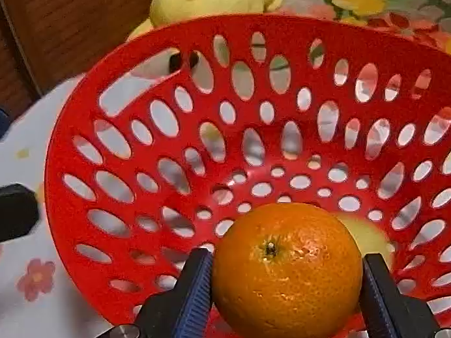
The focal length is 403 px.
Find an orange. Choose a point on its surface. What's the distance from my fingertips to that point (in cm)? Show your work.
Where the fingertips would meet: pixel (288, 266), depth ≈ 12.9 cm
Orange: pixel (286, 275), depth ≈ 10.2 cm
Ahead = object depth - fingertip depth = 10.2 - 12.9 = -2.7 cm
Right of the fingertips ≈ -0.1 cm
Down from the fingertips ≈ -0.5 cm
Distance = sqrt(ahead^2 + right^2 + down^2) = sqrt((-2.7)^2 + (-0.1)^2 + (-0.5)^2) = 2.7 cm
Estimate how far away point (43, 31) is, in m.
0.717
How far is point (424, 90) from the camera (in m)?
0.245
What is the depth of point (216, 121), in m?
0.282
